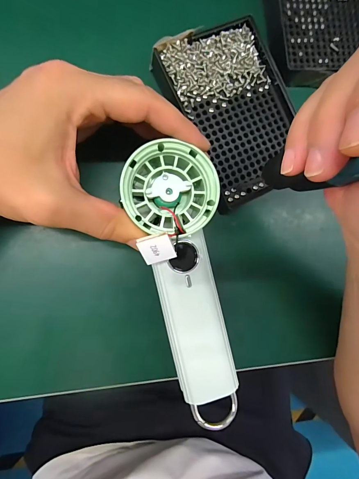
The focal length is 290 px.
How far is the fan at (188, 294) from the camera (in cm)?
19.1
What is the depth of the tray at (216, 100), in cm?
23.4
